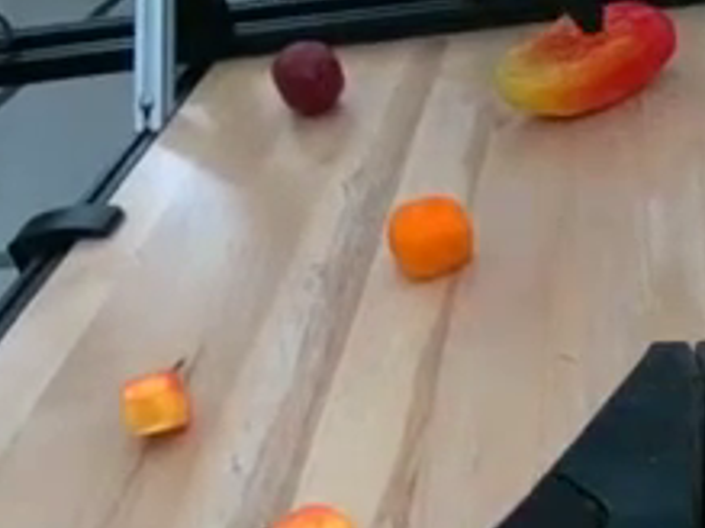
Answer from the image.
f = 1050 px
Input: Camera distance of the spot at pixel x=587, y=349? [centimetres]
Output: approx. 43.9 centimetres
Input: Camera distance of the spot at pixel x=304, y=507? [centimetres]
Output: approx. 37.7 centimetres
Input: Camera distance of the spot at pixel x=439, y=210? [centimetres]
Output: approx. 51.1 centimetres
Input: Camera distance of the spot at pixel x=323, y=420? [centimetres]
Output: approx. 44.9 centimetres
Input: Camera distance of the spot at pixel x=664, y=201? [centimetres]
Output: approx. 51.7 centimetres
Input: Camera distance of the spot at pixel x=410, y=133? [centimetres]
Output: approx. 64.9 centimetres
